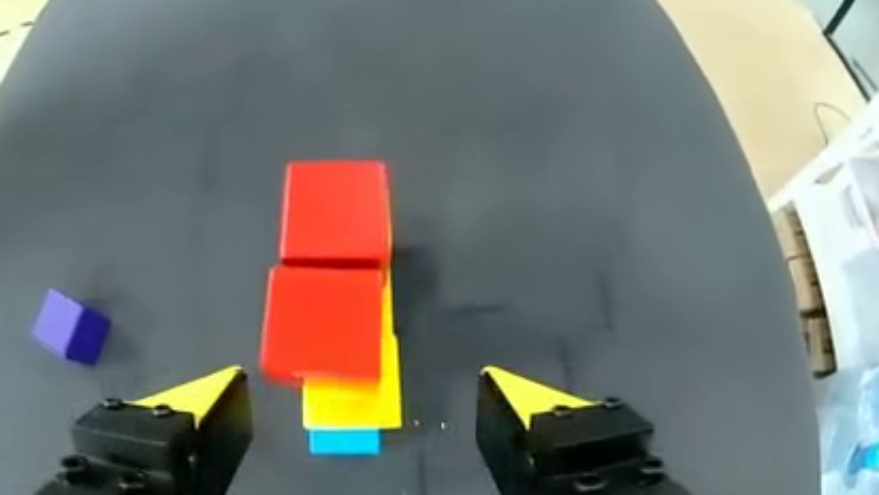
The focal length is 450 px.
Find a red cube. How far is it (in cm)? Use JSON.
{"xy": [333, 227], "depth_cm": 12.2}
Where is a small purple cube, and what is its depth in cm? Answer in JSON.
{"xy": [73, 329], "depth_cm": 19.1}
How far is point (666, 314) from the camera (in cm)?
22.7
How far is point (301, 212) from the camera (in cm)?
12.4
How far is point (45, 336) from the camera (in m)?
0.19
